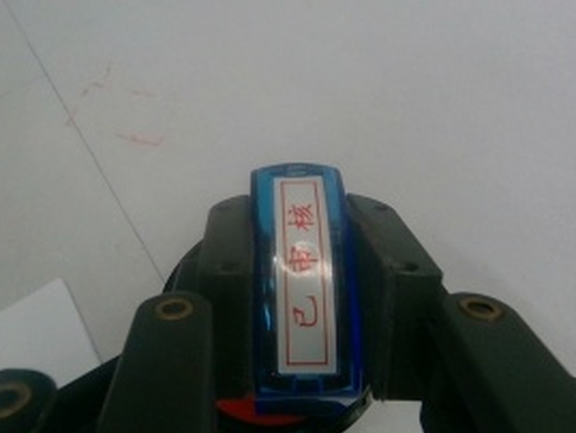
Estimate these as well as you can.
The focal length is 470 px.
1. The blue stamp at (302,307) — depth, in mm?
83 mm, roughly.
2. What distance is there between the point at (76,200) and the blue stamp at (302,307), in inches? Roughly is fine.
~5 in
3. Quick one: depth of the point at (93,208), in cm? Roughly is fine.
Looks like 17 cm.
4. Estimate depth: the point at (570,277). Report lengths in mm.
The camera is 154 mm from the point at (570,277).
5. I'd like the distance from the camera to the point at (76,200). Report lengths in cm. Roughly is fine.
17 cm from the camera.
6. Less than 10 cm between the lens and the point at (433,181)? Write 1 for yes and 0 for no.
0
